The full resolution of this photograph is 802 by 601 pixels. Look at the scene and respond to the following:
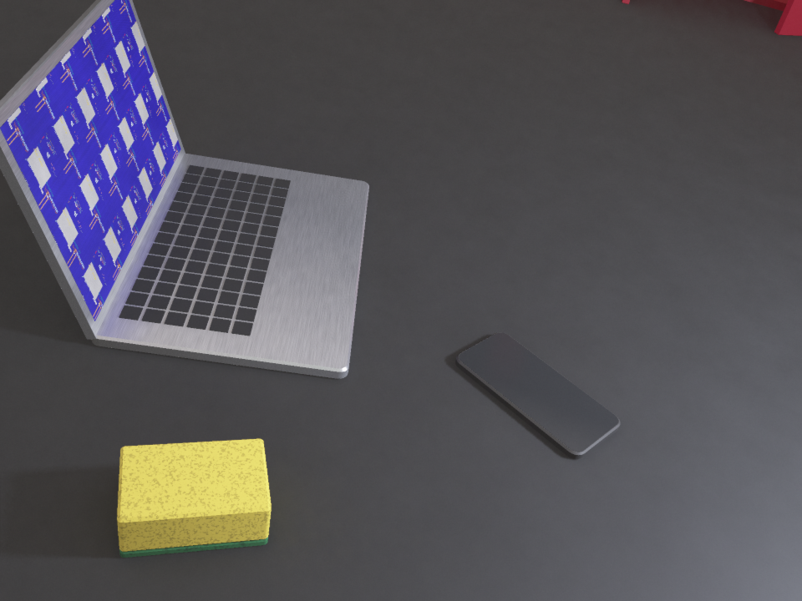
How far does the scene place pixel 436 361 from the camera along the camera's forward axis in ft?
2.426

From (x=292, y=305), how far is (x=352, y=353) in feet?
0.239

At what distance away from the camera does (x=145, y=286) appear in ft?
2.412

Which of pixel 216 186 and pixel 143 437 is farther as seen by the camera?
pixel 216 186

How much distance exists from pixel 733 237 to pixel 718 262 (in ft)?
0.238

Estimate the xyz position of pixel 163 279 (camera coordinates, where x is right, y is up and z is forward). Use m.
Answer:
(-0.215, 0.019, 0.747)

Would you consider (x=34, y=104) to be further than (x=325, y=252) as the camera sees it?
No

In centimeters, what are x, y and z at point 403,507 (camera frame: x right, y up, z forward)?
(0.2, -15.2, 60.9)

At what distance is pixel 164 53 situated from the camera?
1147 mm

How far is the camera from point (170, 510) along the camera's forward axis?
0.527 metres

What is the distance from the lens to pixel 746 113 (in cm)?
132.1

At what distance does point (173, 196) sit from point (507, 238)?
36.2cm

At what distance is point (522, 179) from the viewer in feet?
3.383

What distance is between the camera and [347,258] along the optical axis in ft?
2.689

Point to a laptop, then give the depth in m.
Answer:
(175, 216), 0.826 m

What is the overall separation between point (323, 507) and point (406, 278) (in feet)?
0.969

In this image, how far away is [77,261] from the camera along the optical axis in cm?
66.0

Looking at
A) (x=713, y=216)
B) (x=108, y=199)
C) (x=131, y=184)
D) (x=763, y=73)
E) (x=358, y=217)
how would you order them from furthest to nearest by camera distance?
1. (x=763, y=73)
2. (x=713, y=216)
3. (x=358, y=217)
4. (x=131, y=184)
5. (x=108, y=199)
